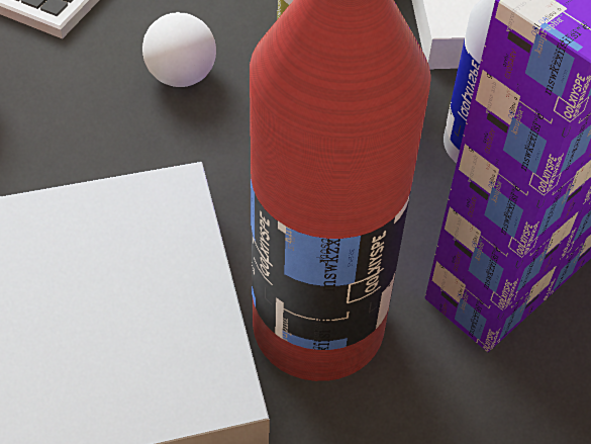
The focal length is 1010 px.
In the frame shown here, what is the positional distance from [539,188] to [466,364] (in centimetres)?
17.0

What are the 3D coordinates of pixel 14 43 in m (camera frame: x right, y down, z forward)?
(-0.228, -0.145, 0.823)

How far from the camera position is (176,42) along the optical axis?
0.755 metres

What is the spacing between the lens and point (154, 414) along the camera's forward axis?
58.5 cm

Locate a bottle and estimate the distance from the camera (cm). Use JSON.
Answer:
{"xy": [332, 158], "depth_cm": 47.1}

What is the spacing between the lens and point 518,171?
0.532m

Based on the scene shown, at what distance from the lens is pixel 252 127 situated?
503mm

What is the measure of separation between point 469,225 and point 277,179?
148 mm

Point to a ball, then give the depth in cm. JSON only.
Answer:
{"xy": [179, 50], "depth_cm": 75.5}

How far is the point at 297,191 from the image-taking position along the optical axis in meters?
0.498

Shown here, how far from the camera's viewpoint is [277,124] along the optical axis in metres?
0.470

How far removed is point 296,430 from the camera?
2.051ft

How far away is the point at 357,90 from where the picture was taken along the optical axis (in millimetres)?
451

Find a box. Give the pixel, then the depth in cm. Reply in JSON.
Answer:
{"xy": [577, 109], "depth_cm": 47.9}

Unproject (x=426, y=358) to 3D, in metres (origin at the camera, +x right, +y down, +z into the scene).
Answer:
(0.086, 0.089, 0.658)
